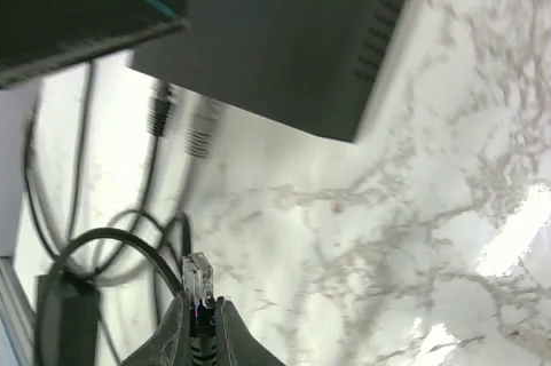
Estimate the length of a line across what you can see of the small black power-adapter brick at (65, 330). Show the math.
Real size ≈ 4.4 cm
Edge pixels: (43, 328), (97, 334)
Size in pixels = √((97 - 43)² + (334 - 328)²) = 54 px
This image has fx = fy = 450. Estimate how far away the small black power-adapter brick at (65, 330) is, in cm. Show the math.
Distance from the camera = focal length × real size / size in pixels = 450 × 4.4 / 54 = 36.7 cm
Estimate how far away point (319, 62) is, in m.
0.167
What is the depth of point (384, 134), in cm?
17.5
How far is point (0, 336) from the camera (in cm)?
61.2
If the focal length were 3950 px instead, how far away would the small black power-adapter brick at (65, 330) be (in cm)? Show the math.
Distance from the camera = focal length × real size / size in pixels = 3950 × 4.4 / 54 = 321.9 cm
